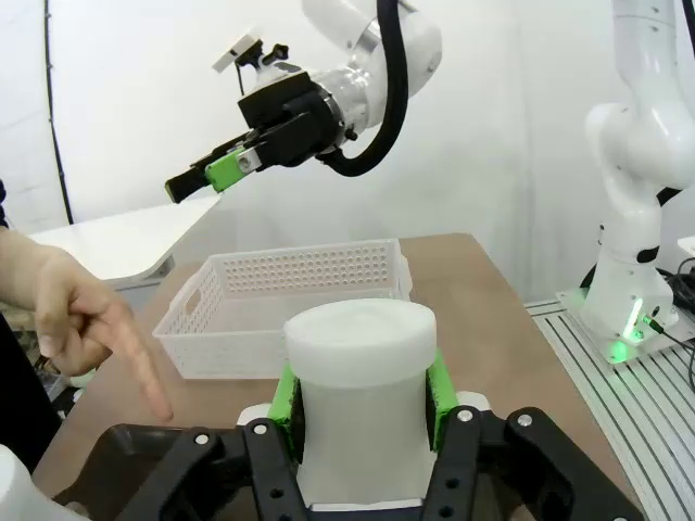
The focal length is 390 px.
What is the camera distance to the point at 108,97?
1.203 metres

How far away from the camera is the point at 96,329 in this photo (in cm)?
27.8

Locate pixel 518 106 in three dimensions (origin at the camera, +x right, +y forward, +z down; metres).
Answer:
(0.649, 1.314, -0.601)

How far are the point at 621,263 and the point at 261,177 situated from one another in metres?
1.150

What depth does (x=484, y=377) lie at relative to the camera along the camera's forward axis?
396mm

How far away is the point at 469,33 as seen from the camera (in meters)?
1.194

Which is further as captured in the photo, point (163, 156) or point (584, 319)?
point (163, 156)

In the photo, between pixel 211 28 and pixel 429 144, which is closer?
pixel 211 28

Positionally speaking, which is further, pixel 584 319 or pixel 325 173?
pixel 325 173

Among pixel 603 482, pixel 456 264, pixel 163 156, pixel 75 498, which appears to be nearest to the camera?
pixel 603 482

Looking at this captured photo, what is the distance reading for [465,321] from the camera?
0.492m

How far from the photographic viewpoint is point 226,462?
100mm

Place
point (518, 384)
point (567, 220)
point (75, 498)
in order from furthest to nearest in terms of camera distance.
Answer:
point (567, 220)
point (518, 384)
point (75, 498)

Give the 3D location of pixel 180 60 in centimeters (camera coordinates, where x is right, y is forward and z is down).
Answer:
(-58.2, 116.2, -71.7)

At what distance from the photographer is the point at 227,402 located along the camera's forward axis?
398 millimetres

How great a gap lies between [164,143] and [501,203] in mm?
1307

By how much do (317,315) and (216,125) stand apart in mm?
1313

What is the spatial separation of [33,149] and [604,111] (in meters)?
1.988

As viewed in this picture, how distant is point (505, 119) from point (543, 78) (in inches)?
9.11

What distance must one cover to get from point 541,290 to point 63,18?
236.4cm

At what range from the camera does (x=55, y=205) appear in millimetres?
1388

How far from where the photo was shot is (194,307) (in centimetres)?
50.6

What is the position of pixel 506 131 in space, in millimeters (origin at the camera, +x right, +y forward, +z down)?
(607, 1358, -508)
